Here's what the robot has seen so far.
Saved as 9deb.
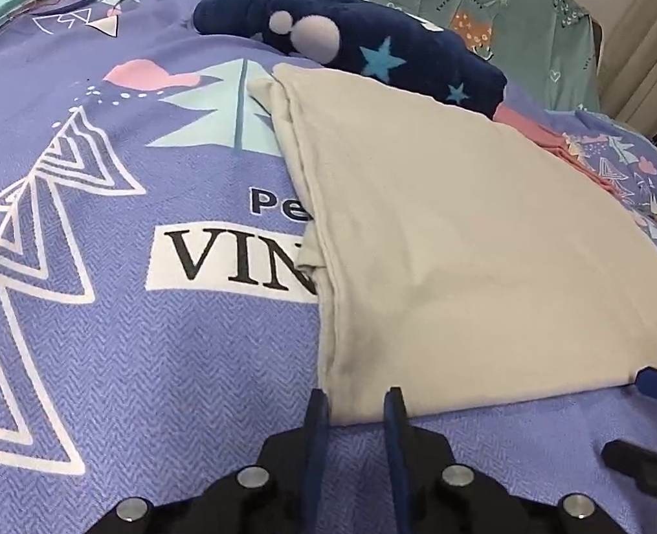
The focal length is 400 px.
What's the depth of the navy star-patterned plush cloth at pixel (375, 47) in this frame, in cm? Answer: Roughly 39.8 centimetres from the viewpoint.
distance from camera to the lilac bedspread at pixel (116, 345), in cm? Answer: The lilac bedspread at pixel (116, 345) sits about 11.4 centimetres away.
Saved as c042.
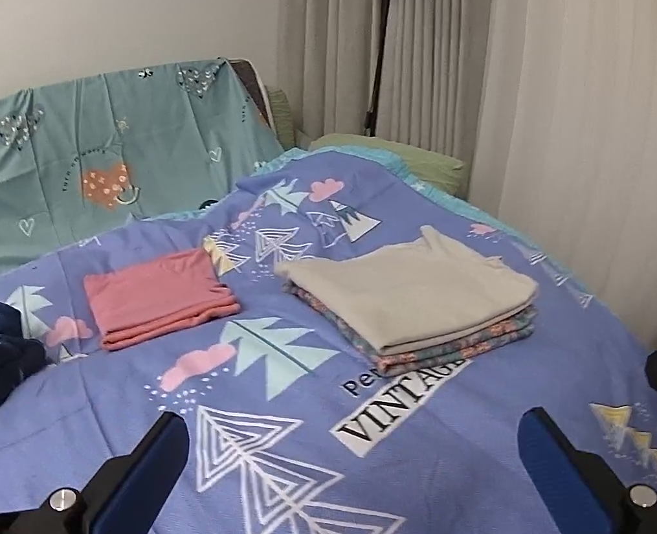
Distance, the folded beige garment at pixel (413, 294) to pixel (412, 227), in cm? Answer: About 39.0 centimetres apart.
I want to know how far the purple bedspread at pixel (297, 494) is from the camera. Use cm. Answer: It's about 25.8 centimetres away.
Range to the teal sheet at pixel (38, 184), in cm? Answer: It's about 84.4 centimetres away.
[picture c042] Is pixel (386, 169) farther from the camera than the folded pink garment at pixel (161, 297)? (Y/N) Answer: Y.
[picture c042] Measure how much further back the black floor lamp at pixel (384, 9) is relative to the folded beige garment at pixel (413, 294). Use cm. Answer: 67.5 centimetres behind.
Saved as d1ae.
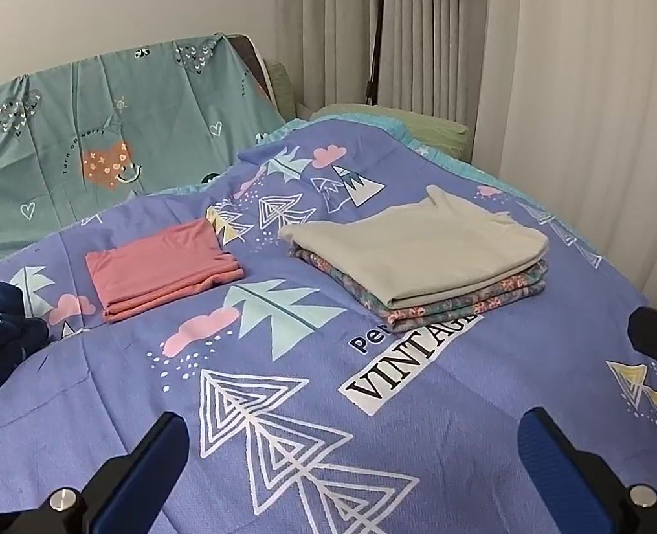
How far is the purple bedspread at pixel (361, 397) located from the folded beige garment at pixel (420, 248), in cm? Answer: Best guess: 18.1 centimetres.
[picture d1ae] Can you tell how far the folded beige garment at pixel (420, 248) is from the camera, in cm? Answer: Roughly 41.2 centimetres.
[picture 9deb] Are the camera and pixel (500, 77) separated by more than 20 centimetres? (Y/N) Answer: Y.
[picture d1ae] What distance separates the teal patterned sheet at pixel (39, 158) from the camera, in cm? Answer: Depth: 83.2 centimetres.
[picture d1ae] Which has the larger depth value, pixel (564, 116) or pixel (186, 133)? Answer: Pixel (186, 133) is further away.
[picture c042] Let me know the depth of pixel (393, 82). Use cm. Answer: Looks like 116.7 centimetres.
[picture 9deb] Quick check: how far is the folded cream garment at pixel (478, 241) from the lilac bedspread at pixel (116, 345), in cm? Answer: Looks like 18.5 centimetres.
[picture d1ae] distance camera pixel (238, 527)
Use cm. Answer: It's roughly 21.1 centimetres from the lens.
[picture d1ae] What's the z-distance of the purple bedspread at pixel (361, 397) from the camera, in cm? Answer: 29.9 centimetres from the camera.
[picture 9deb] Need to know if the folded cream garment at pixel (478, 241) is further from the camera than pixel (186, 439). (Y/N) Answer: Y.
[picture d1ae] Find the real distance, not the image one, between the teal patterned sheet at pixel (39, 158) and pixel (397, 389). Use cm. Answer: Estimated: 106.5 centimetres.
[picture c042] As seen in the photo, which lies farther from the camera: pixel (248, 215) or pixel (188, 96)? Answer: Pixel (188, 96) is deeper.
